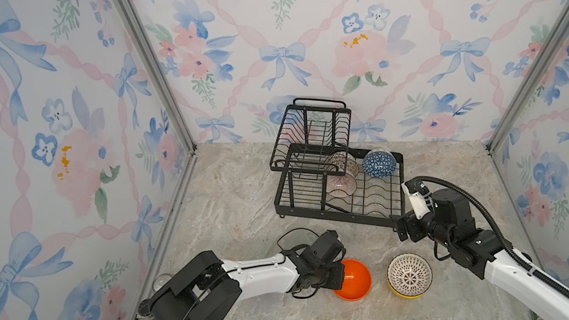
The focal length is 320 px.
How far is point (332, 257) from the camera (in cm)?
72.2
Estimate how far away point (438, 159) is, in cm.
119.6
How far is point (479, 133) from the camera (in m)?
1.241
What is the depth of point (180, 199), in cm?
109.3
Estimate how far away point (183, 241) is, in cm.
97.4
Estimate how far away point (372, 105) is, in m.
1.127
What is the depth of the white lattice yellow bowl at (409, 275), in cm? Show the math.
Physical size ≈ 12.4 cm
Opposite edges: (385, 275), (433, 275)
Size in the image = 433 − 385 = 48 px
Distance from the camera = focal length × physical size ÷ size in the image = 320 × 12.4 ÷ 48 = 82.7 cm
